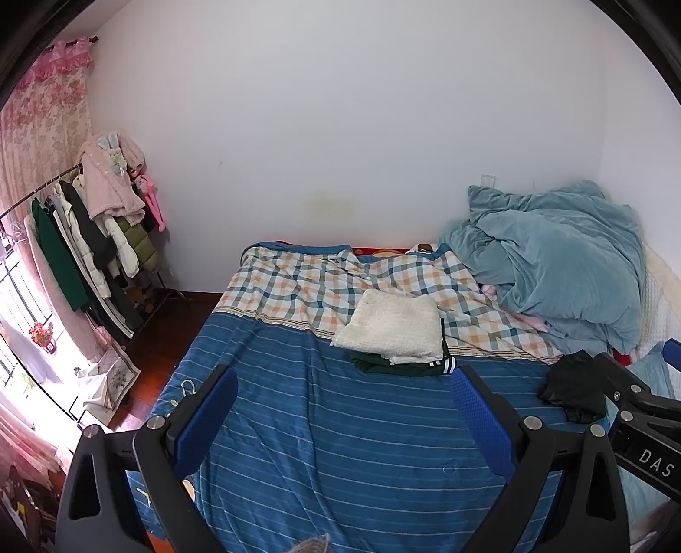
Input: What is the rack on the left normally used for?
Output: It is used for hanging clothes.
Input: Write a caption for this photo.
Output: A gripper reaches toward folded clothes on a bed, with a rack of clothing by the window.
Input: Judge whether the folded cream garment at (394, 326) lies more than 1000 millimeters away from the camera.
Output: no
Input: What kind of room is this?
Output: A bedroom
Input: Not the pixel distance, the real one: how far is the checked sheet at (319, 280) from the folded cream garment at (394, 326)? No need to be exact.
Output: 479 millimeters
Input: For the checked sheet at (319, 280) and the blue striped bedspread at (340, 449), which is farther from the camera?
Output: the checked sheet
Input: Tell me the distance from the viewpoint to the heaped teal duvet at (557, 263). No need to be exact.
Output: 675 millimeters
